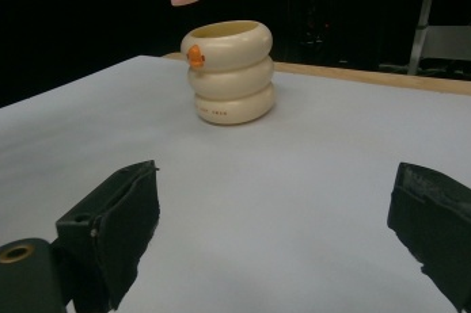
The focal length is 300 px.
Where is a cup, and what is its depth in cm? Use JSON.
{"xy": [225, 48], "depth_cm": 29.5}
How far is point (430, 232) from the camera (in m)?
0.074
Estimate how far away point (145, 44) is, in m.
0.930
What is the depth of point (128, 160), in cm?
31.6
